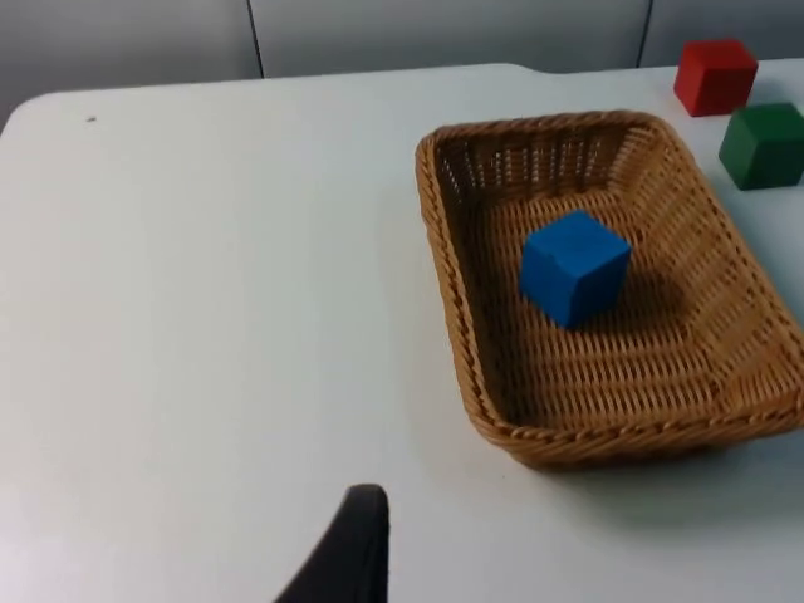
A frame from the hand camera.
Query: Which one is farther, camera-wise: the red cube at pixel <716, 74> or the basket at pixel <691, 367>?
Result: The red cube.
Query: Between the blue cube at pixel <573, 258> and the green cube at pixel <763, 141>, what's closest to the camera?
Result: The blue cube.
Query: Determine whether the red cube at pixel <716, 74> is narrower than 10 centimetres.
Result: Yes.
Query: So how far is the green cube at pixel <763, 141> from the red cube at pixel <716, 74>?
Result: Approximately 0.110 metres.
